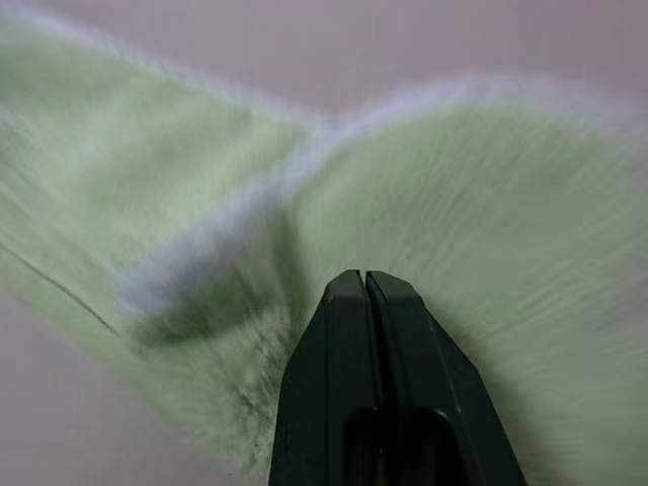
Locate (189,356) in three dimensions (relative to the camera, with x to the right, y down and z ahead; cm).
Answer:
(-2.9, 2.6, 8.9)

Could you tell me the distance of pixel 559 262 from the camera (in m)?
0.089

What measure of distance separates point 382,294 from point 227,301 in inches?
1.45

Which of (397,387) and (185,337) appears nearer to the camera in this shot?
(397,387)

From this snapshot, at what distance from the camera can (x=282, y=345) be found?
90 millimetres

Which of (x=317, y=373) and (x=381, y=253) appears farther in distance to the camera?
(x=381, y=253)

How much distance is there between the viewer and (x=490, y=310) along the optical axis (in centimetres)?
8.7

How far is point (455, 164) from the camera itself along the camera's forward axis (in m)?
0.099

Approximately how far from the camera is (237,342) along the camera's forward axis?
89 mm

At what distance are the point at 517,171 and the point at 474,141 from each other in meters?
0.013

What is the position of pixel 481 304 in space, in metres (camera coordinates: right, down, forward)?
(0.036, 0.014, 0.088)

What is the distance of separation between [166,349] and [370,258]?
0.052m

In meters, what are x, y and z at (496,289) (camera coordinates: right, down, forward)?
(0.039, 0.010, 0.088)

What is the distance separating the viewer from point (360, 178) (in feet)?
0.344

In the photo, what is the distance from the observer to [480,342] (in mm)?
85

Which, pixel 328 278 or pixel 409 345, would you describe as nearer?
pixel 409 345

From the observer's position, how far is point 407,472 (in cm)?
6.2

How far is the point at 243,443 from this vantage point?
88mm

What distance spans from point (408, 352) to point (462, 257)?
36 millimetres

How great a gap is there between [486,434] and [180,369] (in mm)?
65

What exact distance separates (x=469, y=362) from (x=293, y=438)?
0.105 feet
